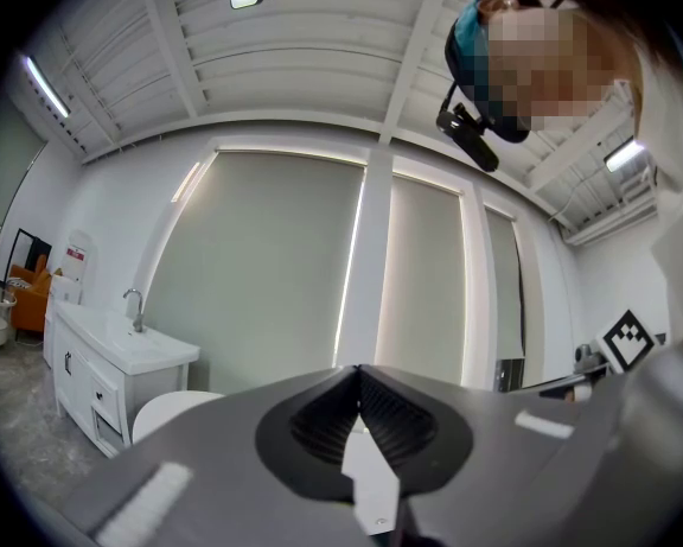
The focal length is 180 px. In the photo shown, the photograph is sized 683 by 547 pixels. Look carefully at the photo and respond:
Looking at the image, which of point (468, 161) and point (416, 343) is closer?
point (416, 343)

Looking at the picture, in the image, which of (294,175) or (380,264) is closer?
(380,264)

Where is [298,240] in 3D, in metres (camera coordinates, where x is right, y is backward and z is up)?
(-0.308, -1.247, 0.237)

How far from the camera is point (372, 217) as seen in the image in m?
1.197

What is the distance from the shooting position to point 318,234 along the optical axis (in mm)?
1275

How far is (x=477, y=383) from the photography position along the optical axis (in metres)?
0.931

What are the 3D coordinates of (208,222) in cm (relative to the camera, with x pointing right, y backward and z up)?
(-106.7, -123.1, 41.1)

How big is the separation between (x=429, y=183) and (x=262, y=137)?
1617 mm

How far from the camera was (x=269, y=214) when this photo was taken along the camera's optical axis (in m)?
1.290

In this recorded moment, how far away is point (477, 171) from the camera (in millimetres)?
1452

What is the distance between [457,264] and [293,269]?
1303 millimetres

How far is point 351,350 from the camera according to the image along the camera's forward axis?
938mm

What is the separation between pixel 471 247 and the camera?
131.8 cm

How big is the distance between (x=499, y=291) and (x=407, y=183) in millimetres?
1327

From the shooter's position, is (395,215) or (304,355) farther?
(395,215)

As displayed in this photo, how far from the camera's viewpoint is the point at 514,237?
1487 millimetres

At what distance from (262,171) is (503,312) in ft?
8.158
